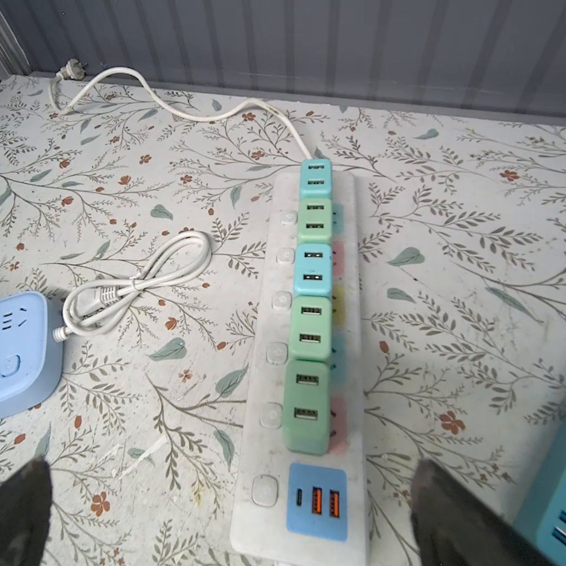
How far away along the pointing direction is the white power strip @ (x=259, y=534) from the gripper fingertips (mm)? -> 61 millimeters
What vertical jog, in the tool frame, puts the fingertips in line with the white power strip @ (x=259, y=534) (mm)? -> 133 millimeters down
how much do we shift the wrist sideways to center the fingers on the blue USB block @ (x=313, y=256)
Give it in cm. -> 6.0 centimeters to the right
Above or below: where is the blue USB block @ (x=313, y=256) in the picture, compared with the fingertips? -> above
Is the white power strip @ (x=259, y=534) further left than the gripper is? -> nope
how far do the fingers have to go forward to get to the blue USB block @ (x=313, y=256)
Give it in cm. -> 16.9 centimeters
